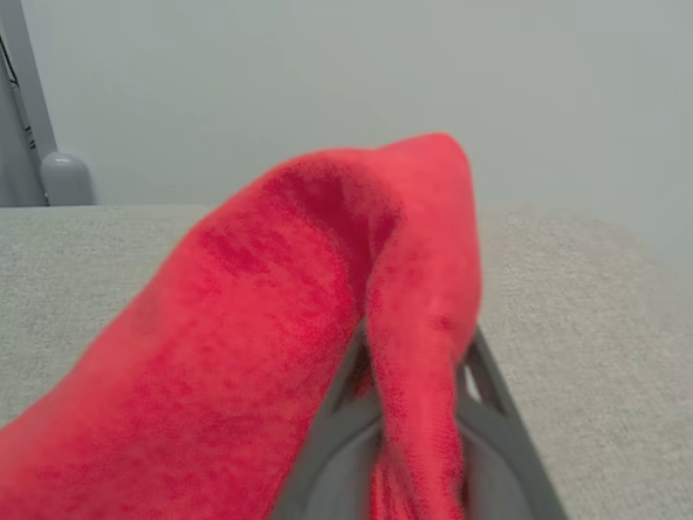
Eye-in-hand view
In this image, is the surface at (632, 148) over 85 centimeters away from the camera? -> No.
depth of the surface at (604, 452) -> 20.2 centimeters.
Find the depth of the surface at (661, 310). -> 27.9 centimeters.
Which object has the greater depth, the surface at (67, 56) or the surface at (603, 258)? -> The surface at (67, 56).
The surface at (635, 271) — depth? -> 31.0 centimeters.
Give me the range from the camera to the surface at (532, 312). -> 26.6 centimeters.
